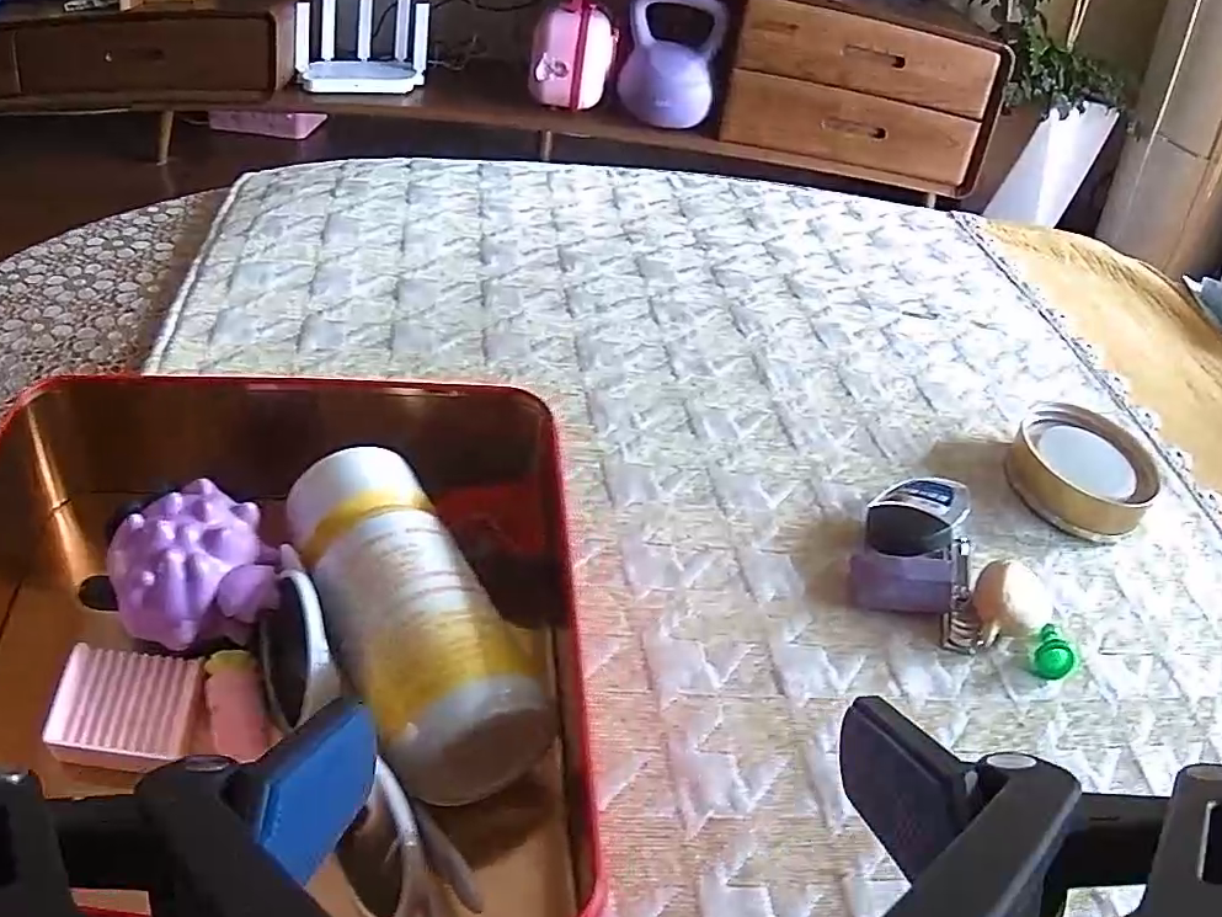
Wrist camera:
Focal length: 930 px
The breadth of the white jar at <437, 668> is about 0.042 m.
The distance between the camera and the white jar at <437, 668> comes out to 0.222 m.
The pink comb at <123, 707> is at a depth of 0.236 m.
